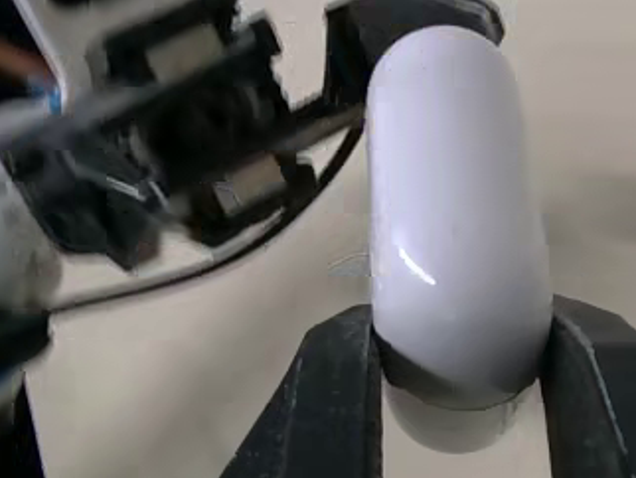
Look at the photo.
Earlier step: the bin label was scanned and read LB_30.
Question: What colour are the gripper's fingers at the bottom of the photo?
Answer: The gripper's fingers are black.

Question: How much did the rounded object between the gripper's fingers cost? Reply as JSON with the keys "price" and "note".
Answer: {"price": null, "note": "The photo can't show what the object cost."}

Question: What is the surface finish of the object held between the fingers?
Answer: Smooth and glossy

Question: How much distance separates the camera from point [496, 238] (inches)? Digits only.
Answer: 3.3

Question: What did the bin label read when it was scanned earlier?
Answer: The bin label read LB_30.

